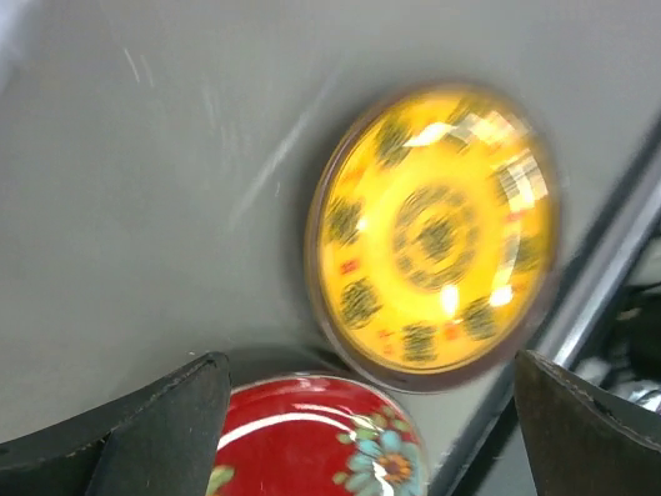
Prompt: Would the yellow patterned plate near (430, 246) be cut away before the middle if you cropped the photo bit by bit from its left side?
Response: no

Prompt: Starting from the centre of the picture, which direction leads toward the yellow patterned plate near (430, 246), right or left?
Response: right

